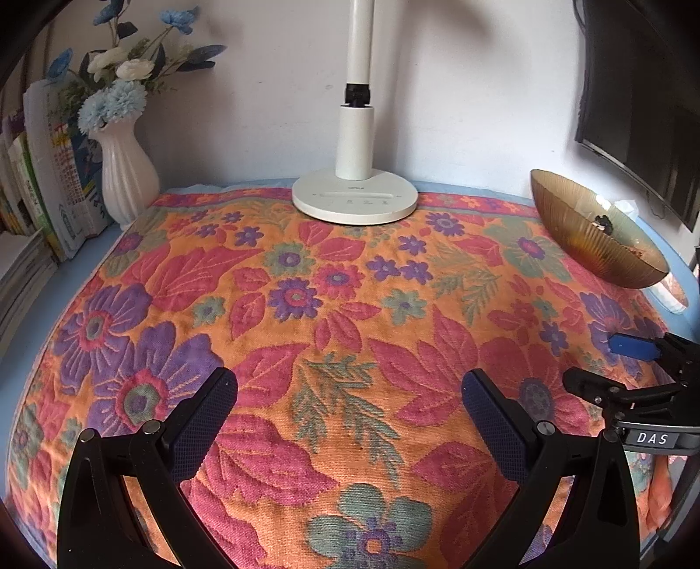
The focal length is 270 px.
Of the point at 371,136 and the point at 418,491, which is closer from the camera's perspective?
the point at 418,491

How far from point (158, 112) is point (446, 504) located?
0.587 m

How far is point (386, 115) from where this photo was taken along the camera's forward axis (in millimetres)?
346

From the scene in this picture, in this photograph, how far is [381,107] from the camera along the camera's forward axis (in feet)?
1.108

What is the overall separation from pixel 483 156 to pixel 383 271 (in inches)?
13.62

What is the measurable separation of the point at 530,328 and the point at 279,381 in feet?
0.626

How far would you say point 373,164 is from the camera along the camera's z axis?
40.4 cm

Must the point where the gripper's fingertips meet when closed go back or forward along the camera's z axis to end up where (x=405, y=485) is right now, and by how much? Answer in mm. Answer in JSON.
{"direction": "back", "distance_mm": 26}

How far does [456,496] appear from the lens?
0.318ft

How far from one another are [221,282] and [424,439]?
18.5cm

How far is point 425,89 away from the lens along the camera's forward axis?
313 millimetres

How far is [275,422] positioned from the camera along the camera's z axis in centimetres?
12.7

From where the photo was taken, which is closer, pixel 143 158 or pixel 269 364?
pixel 269 364

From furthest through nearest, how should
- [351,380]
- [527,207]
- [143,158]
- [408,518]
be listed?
[527,207] → [143,158] → [351,380] → [408,518]

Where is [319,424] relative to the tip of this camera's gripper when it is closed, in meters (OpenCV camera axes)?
(-0.014, 0.034, -0.002)

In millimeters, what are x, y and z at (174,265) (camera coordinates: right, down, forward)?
(-162, -26, 215)

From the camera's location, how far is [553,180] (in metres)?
0.324

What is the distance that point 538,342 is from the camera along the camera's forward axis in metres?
0.168

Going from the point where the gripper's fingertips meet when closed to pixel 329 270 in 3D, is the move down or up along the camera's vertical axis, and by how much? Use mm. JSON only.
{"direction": "up", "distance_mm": 53}

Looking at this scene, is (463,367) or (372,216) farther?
(372,216)

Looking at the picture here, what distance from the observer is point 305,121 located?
34.8 cm

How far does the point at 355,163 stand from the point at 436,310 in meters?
0.229

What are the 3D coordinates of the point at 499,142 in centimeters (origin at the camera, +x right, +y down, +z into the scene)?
(26.7, -26.4, 36.2)

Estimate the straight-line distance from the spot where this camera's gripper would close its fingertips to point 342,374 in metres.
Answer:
0.025

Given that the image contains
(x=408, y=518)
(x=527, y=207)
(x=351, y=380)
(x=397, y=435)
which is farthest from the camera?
(x=527, y=207)

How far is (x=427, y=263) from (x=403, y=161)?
25.5 centimetres

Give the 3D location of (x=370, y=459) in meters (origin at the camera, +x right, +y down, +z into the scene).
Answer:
(0.012, 0.083, 0.115)
